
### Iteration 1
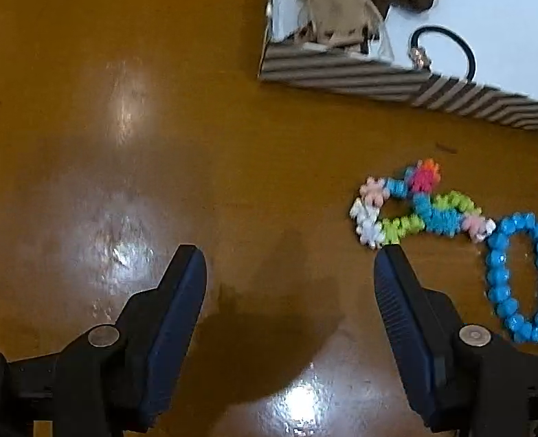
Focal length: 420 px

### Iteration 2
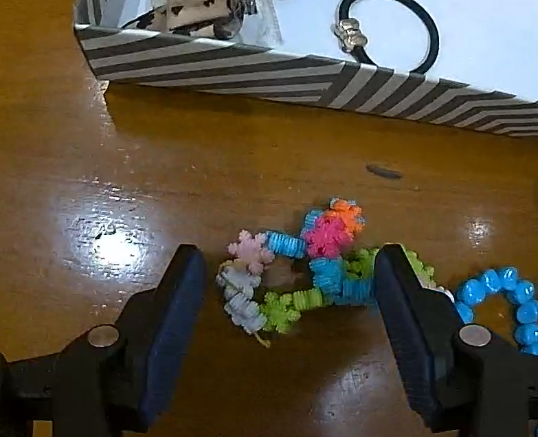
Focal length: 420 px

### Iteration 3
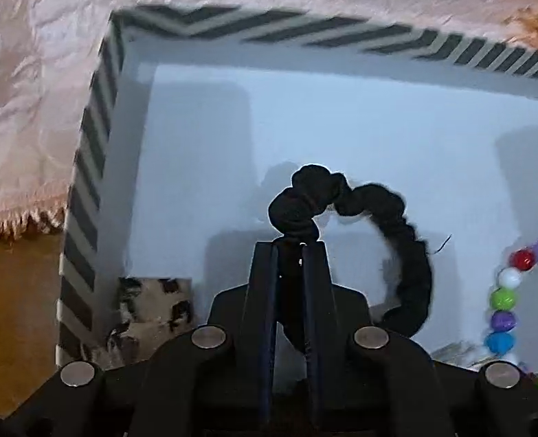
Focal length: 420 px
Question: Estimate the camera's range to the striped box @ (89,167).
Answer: 4.6 in.

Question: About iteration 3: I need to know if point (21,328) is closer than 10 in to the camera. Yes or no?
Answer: Yes.

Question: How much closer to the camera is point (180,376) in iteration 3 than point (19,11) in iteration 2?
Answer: 2.4 in.

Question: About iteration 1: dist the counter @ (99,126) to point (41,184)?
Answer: 1.6 in.

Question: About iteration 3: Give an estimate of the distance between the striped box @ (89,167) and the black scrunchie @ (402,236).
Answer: 4.2 in.

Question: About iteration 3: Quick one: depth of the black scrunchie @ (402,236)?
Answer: 5.7 in.

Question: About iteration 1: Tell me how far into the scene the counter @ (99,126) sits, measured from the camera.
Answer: 7.3 in.

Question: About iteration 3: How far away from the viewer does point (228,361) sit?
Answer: 3.3 in.

